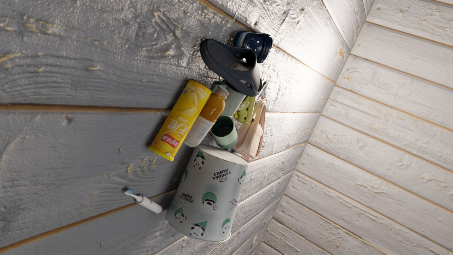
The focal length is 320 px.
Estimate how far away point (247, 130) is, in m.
1.256
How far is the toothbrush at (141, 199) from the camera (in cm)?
91.6
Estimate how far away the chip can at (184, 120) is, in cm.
84.7
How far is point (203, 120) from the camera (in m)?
0.878
